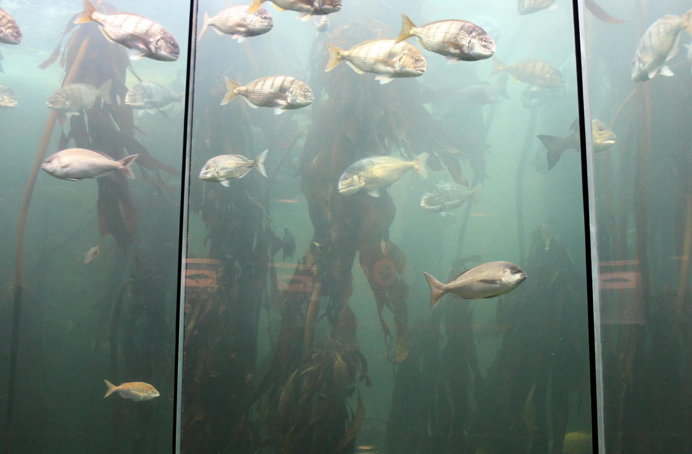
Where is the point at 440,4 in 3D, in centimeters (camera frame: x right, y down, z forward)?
(242, -569, 1017)

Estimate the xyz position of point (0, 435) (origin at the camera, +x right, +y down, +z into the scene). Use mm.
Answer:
(-4617, 2787, 5356)

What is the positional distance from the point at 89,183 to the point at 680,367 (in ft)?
55.6

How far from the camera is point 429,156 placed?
546 cm

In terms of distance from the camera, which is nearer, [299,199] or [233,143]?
[233,143]

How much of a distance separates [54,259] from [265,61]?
10.5 m

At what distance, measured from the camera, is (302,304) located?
485 cm

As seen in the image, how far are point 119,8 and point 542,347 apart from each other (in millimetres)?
11084

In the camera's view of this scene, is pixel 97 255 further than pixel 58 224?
No

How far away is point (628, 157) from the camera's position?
4810mm

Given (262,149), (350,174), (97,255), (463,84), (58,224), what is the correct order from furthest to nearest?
(58,224) → (463,84) → (262,149) → (97,255) → (350,174)

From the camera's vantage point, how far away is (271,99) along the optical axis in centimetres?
289

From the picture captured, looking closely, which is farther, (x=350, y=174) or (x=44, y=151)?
(x=44, y=151)

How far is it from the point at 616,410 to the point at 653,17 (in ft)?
16.6

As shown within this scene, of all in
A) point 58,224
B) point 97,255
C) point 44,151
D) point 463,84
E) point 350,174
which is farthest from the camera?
point 58,224

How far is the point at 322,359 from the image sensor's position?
4213mm

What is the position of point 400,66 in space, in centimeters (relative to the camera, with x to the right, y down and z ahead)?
(34, -101, 251)

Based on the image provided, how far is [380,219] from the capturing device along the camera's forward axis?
463 centimetres

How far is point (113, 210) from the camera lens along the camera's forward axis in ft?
15.4

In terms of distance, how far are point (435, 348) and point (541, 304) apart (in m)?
2.73

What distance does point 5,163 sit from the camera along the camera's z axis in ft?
60.4

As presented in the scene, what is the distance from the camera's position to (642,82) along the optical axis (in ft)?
12.4

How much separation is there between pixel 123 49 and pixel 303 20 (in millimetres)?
4337
